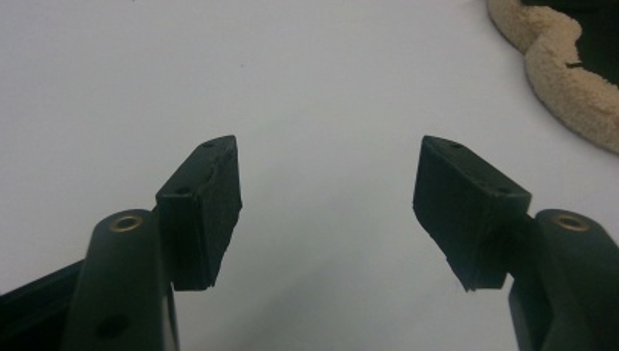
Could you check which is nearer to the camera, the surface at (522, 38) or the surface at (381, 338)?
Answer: the surface at (381, 338)
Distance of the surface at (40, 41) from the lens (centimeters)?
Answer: about 21.5 cm
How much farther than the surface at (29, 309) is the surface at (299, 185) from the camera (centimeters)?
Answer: about 10.8 cm
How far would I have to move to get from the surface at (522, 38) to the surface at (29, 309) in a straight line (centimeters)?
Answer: about 33.1 cm
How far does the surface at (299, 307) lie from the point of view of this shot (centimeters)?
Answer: about 13.6 cm
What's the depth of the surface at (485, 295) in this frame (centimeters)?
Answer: about 14.8 cm
